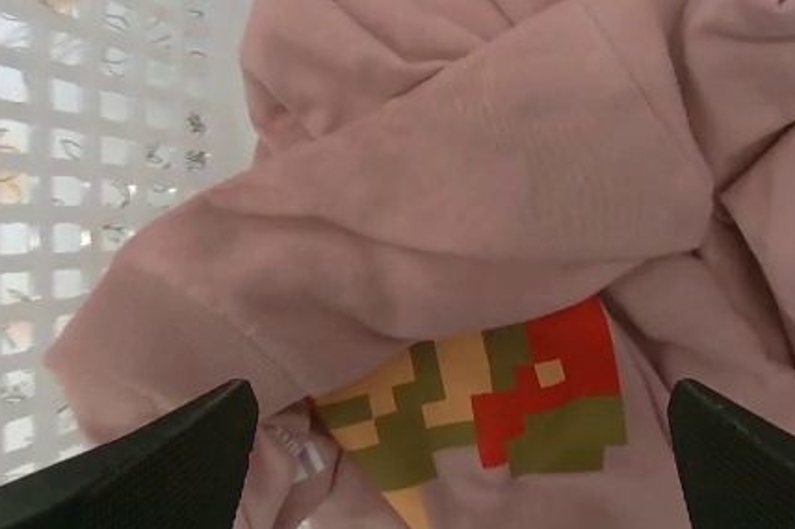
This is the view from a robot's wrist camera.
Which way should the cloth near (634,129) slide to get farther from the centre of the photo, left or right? right
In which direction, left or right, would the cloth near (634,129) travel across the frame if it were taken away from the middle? right
